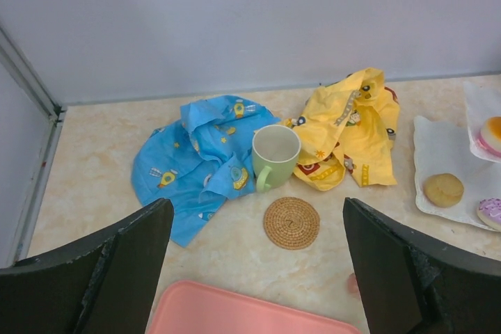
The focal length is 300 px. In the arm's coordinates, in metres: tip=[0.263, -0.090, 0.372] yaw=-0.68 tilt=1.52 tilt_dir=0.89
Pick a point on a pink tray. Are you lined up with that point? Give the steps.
Pink tray: at (201, 309)
Spot straight below the gripper: (247, 328)
Gap right in the image ≈ -0.068 m
Gap up in the image ≈ 0.025 m
Image right, in the arm's axes = (cos(yaw), sin(yaw)) = (cos(-0.68), sin(-0.68)) = (0.778, -0.629)
Image up, in the arm's axes = (-sin(yaw), cos(yaw)) = (0.629, 0.778)
Move = gap right * image right + gap up * image up = -0.068 * (0.778, -0.629) + 0.025 * (0.629, 0.778) = (-0.037, 0.062) m
New position = tip + move = (0.263, -0.090) + (-0.037, 0.062) = (0.226, -0.028) m
Length of the move = sqrt((-0.037)^2 + 0.062^2) = 0.072 m
Lined up (within 0.02 m)? 0.072 >= 0.02, so no
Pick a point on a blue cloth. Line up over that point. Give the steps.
Blue cloth: at (193, 170)
Spot straight below the gripper: (247, 328)
Gap right in the image ≈ -0.106 m
Gap up in the image ≈ 0.263 m
Image right, in the arm's axes = (cos(yaw), sin(yaw)) = (cos(-0.68), sin(-0.68)) = (0.778, -0.629)
Image up, in the arm's axes = (-sin(yaw), cos(yaw)) = (0.629, 0.778)
Move = gap right * image right + gap up * image up = -0.106 * (0.778, -0.629) + 0.263 * (0.629, 0.778) = (0.083, 0.271) m
New position = tip + move = (0.263, -0.090) + (0.083, 0.271) = (0.346, 0.181) m
Length of the move = sqrt(0.083^2 + 0.271^2) = 0.283 m
Already lined up (within 0.02 m)? 0.283 >= 0.02, so no
